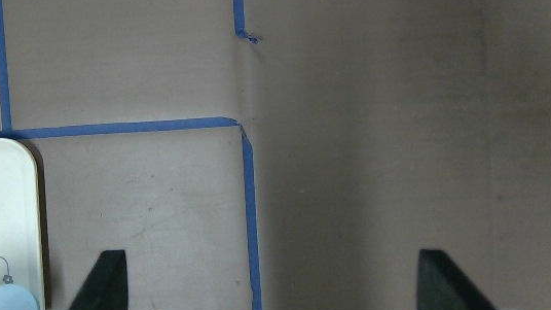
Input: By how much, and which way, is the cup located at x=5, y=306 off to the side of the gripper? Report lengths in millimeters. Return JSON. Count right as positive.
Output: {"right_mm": -231}
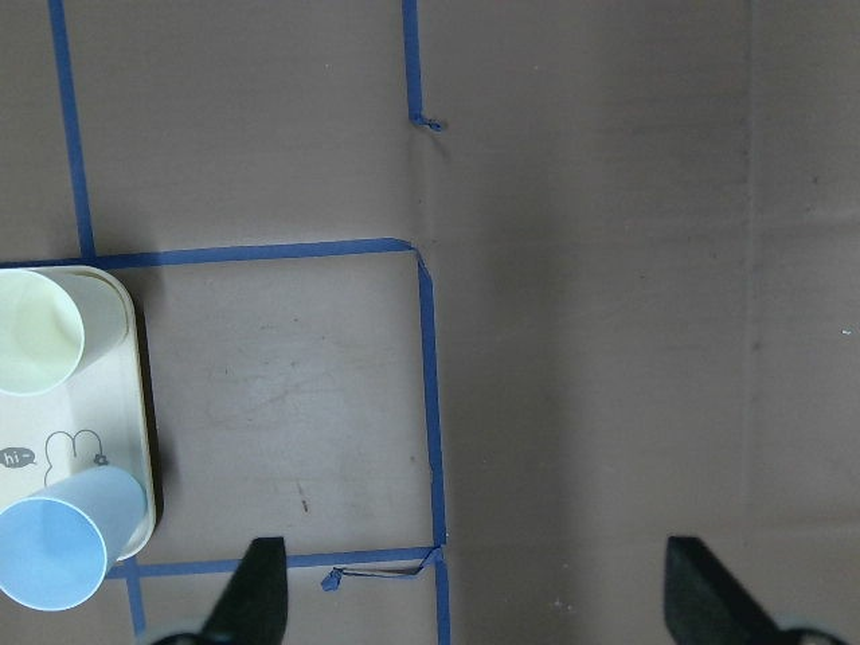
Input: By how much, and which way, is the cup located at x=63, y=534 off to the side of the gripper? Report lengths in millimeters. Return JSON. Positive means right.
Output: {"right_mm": -284}
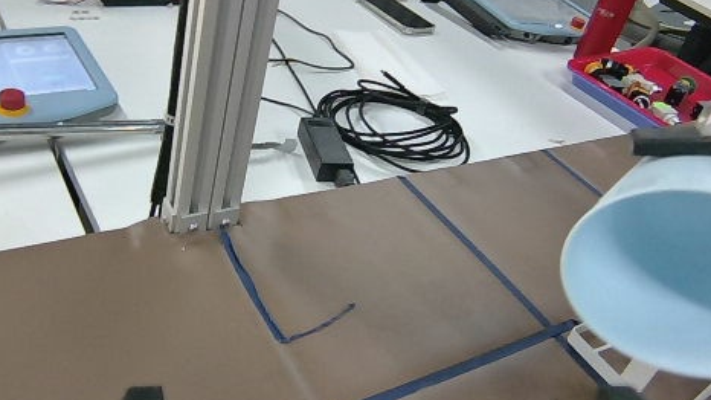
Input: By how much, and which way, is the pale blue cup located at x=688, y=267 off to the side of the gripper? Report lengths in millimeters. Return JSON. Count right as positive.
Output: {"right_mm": 155}
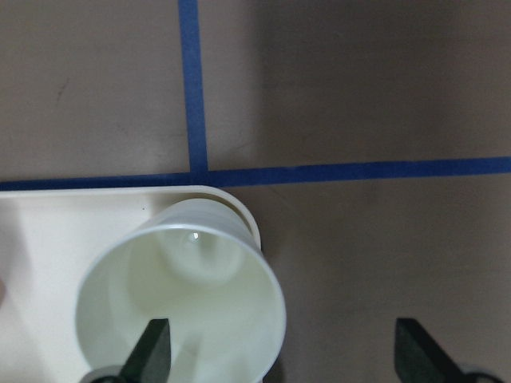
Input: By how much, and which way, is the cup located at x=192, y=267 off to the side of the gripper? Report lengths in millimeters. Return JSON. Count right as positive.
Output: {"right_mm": -51}
